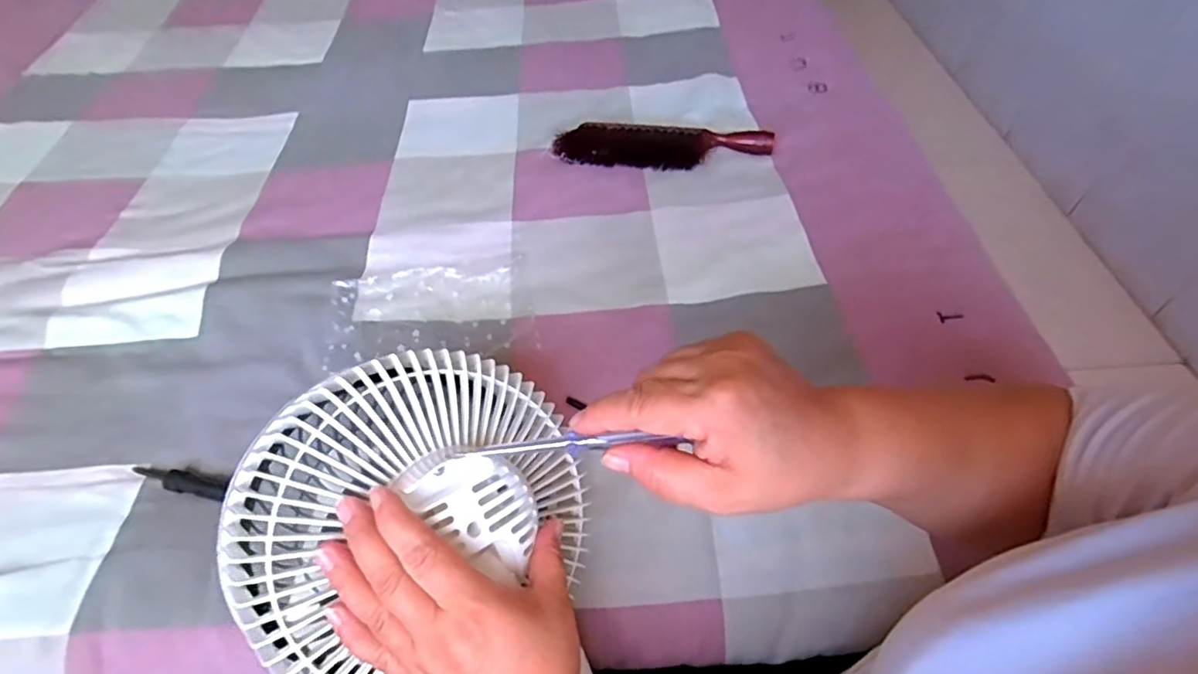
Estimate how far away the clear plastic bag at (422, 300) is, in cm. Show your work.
Edge pixels: (354, 297), (511, 297)
Actual size across the line of sight ~ 16.6 cm
Size in the image = 511 - 354 = 157 px
Focal length ~ 600 px
Depth = focal length * actual size / size in the image = 600 * 16.6 / 157 = 63.4 cm
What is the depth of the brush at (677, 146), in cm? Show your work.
Edge pixels: (552, 142), (773, 153)
Actual size across the line of sight ~ 29.3 cm
Size in the image = sqrt((773 - 552)**2 + (153 - 142)**2) = 221 px
Depth = focal length * actual size / size in the image = 600 * 29.3 / 221 = 79.5 cm
